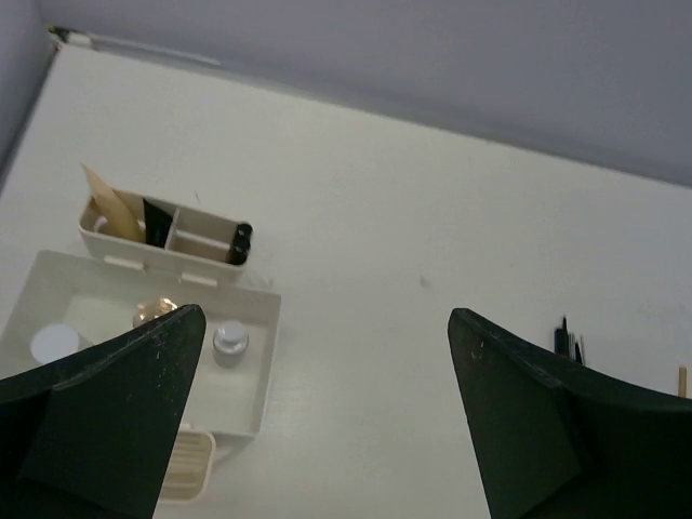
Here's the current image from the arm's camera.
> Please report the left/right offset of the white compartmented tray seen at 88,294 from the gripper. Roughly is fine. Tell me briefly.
239 mm to the left, approximately.
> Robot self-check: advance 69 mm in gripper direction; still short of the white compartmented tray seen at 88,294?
Yes.
